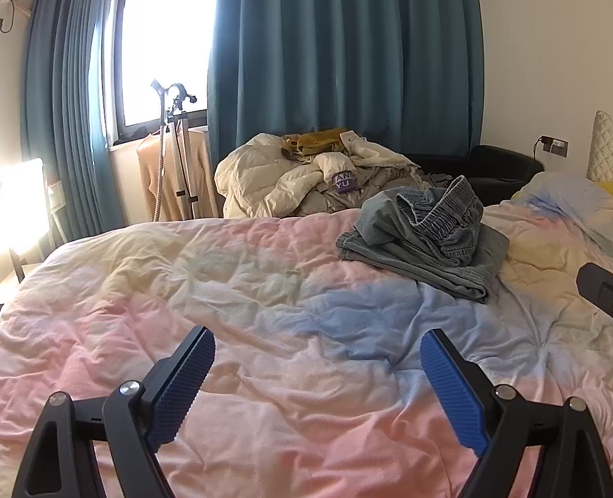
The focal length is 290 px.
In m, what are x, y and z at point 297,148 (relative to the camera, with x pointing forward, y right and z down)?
(1.236, -0.044, -0.448)

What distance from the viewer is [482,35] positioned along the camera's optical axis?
127.3 centimetres

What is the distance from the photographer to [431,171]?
163.2cm

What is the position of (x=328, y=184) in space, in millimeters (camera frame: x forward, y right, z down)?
(1112, 84, -252)

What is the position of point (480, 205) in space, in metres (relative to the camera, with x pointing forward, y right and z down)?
(0.529, 0.369, -0.095)

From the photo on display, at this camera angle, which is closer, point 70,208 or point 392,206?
point 392,206

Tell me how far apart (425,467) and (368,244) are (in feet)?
1.291

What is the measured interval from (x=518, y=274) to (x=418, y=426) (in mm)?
417

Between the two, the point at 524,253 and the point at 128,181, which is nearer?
the point at 524,253

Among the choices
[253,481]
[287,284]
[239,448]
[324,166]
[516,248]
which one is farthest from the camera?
[324,166]

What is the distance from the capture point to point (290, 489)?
0.171 meters

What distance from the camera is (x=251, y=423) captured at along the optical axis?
0.757ft

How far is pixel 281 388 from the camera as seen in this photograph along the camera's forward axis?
27.4cm

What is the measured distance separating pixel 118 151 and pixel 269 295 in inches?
60.09

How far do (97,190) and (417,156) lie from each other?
192.9 cm

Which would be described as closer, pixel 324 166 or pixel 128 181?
pixel 324 166

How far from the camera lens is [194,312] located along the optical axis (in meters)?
0.380

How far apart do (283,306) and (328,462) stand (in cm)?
24.4

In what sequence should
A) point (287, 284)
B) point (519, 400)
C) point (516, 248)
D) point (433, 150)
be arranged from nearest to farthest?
point (519, 400) < point (287, 284) < point (516, 248) < point (433, 150)

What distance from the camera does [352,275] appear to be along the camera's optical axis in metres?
0.468

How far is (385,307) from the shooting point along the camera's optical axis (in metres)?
0.394

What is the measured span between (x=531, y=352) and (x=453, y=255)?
0.706 ft

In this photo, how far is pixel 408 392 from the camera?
267 mm
